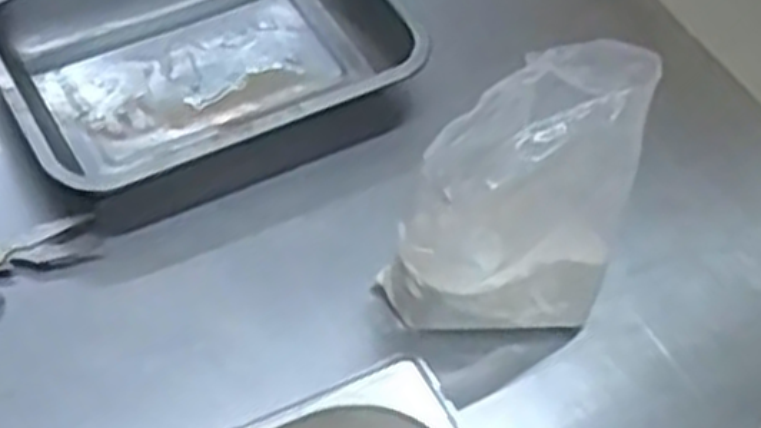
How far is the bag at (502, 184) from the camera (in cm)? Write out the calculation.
Edge pixels: (567, 44), (473, 330)
Actual size: about 19.0 cm
Size in pixels = sqrt((567 - 473)^2 + (330 - 44)^2) = 301 px
Focal length: about 1110 px
Distance from the camera = focal length * actual size / size in pixels = 1110 * 19.0 / 301 = 70.1 cm
